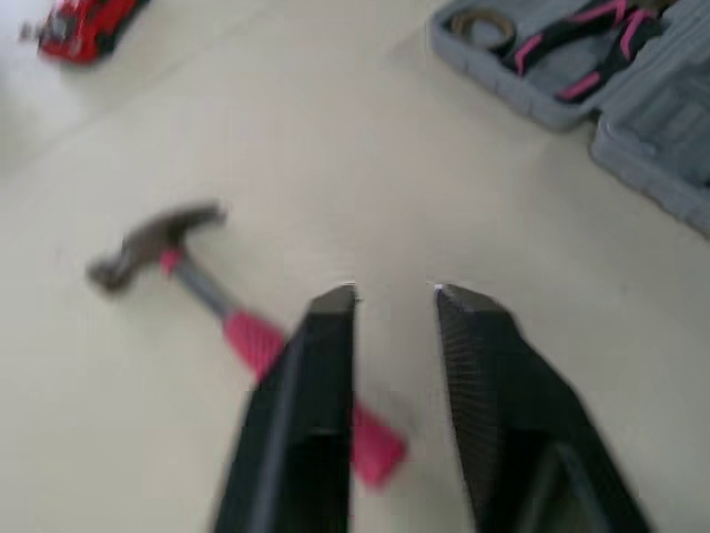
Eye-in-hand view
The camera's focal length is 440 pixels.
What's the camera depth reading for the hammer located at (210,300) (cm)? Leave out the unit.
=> 21.4
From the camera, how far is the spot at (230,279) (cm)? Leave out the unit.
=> 22.8
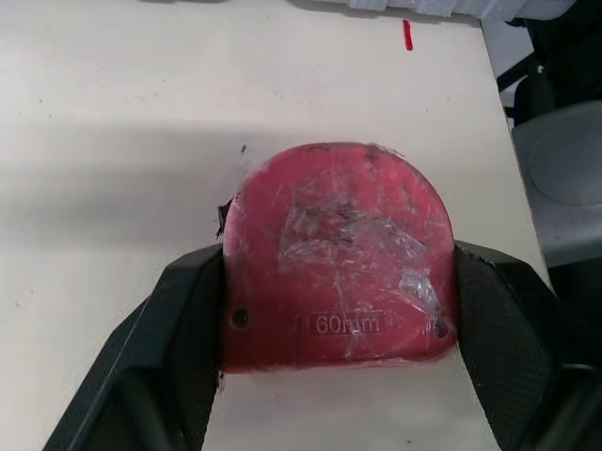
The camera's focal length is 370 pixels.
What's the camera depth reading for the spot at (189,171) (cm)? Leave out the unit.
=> 10.5
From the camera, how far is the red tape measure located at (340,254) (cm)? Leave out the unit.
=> 8.6
